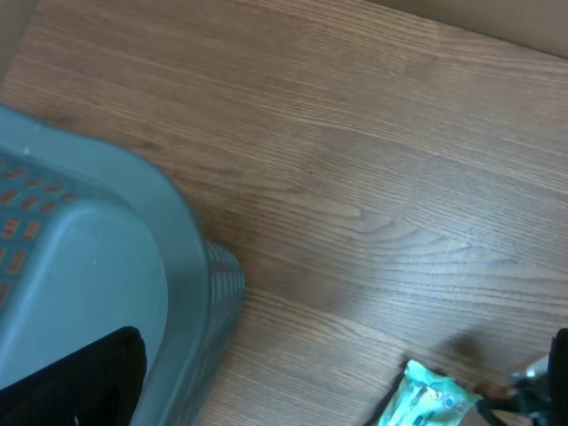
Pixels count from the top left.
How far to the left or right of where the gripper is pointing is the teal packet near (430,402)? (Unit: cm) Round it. 9 cm to the right.
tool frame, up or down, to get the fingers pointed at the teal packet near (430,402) Down.
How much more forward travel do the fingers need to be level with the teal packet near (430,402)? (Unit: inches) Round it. 8 in.
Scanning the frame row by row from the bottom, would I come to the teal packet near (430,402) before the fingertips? Yes.
